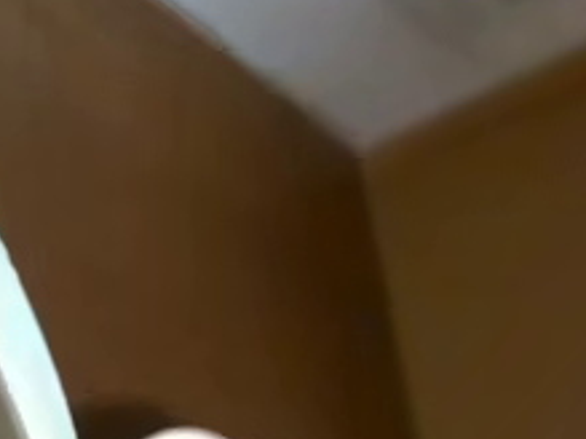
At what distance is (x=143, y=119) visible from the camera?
1.963 feet

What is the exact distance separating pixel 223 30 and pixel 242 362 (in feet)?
0.978

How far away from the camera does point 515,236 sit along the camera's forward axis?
2.616 feet

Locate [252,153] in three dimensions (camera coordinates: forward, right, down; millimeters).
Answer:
(723, -35, -53)

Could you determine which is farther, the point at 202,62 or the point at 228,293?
the point at 202,62

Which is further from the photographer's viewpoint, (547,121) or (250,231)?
(547,121)

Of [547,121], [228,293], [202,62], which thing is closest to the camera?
[228,293]

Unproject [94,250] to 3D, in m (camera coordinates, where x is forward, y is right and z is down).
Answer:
(0.494, -0.114, 0.018)

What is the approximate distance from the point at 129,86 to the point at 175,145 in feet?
0.174

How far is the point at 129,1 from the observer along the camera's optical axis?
2.127ft

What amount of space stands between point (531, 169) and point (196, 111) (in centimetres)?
30.9

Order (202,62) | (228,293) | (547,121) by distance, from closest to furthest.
(228,293)
(202,62)
(547,121)

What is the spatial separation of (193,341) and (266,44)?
31.8 centimetres

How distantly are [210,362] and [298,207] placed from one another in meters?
0.235

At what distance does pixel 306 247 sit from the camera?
0.739 m

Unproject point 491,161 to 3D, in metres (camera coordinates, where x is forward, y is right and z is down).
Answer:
(0.835, 0.168, -0.049)

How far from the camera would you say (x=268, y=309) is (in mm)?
644

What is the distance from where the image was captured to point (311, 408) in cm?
64.2

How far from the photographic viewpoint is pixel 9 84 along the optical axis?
486mm

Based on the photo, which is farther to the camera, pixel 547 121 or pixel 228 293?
pixel 547 121

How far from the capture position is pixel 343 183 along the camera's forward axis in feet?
2.844

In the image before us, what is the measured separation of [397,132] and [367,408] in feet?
0.973

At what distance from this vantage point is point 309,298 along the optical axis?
0.706 m
